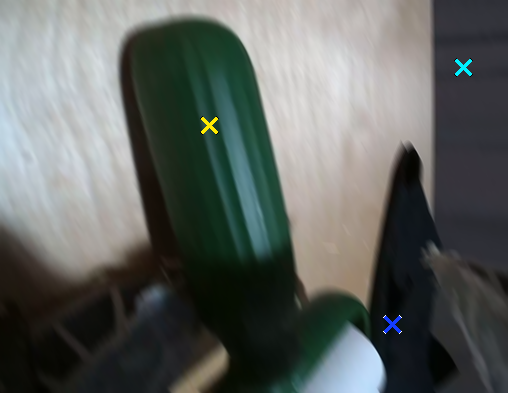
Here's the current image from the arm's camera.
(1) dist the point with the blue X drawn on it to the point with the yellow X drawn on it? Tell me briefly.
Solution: Approximately 0.238 m.
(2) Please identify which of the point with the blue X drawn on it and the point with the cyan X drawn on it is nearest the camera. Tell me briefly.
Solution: Looks like the point with the blue X drawn on it.
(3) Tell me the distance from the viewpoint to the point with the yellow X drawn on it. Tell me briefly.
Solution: 0.084 m or so.
